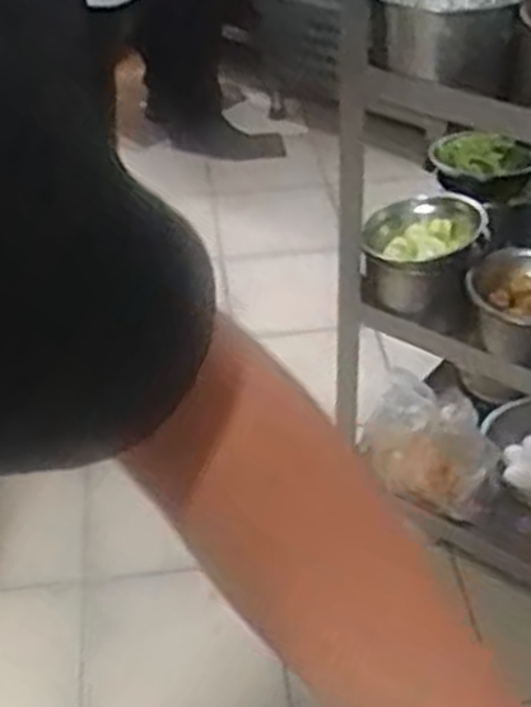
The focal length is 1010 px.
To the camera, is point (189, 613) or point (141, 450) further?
point (189, 613)

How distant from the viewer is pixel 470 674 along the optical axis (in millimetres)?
360

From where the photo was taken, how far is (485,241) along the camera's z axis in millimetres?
1405

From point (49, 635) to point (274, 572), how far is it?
4.360ft

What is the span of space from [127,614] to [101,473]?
0.242 metres

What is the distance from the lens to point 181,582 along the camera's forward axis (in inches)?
64.83

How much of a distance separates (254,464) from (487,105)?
90.9 cm

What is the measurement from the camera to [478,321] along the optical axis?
1.335 meters

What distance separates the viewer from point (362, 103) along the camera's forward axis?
131.2 cm

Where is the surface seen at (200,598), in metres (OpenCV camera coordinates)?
(-0.103, 0.388, 1.617)

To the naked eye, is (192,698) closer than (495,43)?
No

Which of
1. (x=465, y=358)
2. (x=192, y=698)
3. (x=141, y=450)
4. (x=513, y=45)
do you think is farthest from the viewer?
(x=192, y=698)

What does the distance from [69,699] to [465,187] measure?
0.985m

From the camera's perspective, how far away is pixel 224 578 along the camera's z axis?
1.217 feet

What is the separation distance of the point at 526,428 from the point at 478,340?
1.280ft

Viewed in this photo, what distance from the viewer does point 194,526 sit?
0.368 metres

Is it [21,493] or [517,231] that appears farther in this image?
[21,493]

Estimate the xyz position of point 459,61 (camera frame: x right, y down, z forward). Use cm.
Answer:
(22.7, -34.3, 118.1)

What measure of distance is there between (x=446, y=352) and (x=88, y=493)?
692 millimetres

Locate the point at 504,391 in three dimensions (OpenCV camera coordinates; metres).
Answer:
(0.401, 0.064, 1.696)

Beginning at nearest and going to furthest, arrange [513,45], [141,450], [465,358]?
[141,450], [513,45], [465,358]

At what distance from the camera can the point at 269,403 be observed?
1.180 ft

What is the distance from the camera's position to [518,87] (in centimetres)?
114.7
